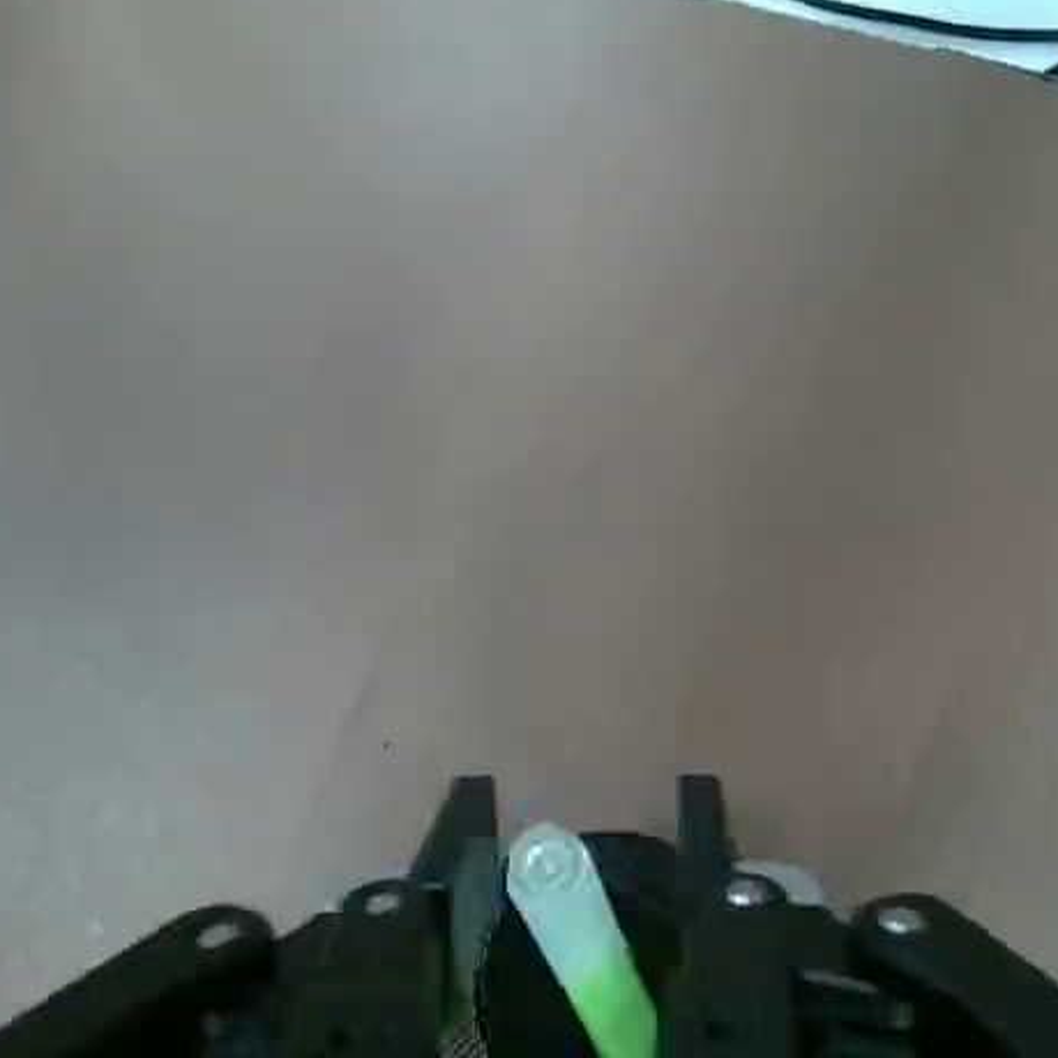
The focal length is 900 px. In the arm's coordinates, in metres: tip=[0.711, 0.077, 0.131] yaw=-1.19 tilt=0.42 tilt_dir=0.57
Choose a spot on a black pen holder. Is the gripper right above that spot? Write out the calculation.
Black pen holder: pixel (531, 994)
Where the gripper would land: (649, 803)
Gap right in the picture ≈ -0.032 m
Gap up in the picture ≈ -0.050 m
Picture right, in the arm's axes = (cos(yaw), sin(yaw)) = (cos(-1.19), sin(-1.19)) = (0.372, -0.928)
Picture up, in the arm's axes = (-sin(yaw), cos(yaw)) = (0.928, 0.372)
Move = gap right × picture right + gap up × picture up = -0.032 × (0.372, -0.928) + (-0.050) × (0.928, 0.372) = (-0.058, 0.011) m
Goal = tip + move = (0.711, 0.077) + (-0.058, 0.011) = (0.653, 0.088) m
Length of the move = √((-0.058)² + 0.011²) = 0.059 m
Lined up (within 0.02 m)? 0.059 ≥ 0.02, so no
